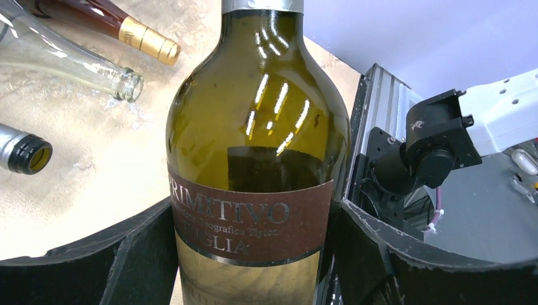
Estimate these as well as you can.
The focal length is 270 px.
If the image were mirrored left-to-right, which side would the gold cap at <137, 35> be on relative to the wine bottle at <258, 122>, right or left?
right
Reading this image like a line of English text, which would you reach first, the wine bottle at <258, 122> or the gold cap at <137, 35>?
the gold cap
